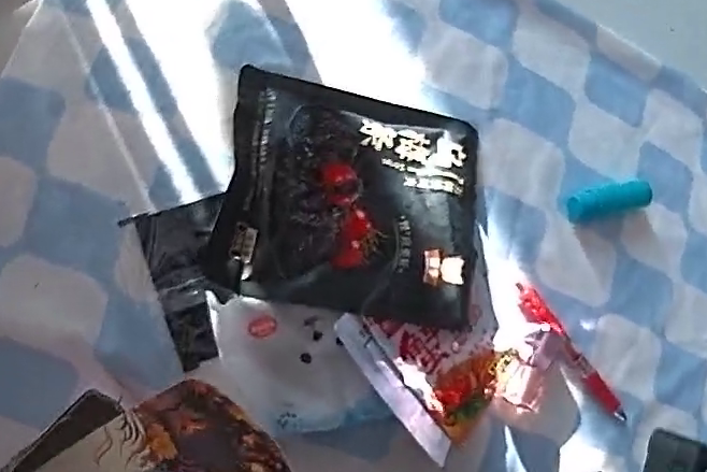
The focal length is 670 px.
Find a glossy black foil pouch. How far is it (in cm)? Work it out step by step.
Position in the image: (354, 199)
Edge pixels: (229, 180), (479, 238)
Size in pixels = √((479 − 229)² + (238 − 180)²) = 257 px
True size ≈ 14.8 cm
Depth = focal length × true size ÷ size in pixels = 670 × 14.8 ÷ 257 = 38.6 cm
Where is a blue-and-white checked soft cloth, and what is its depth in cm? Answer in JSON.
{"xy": [644, 140], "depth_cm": 46.5}
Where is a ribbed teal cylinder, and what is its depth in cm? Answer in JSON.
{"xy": [608, 199], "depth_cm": 42.9}
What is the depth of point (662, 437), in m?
0.314
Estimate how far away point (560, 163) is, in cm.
43.5
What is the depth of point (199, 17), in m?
0.358
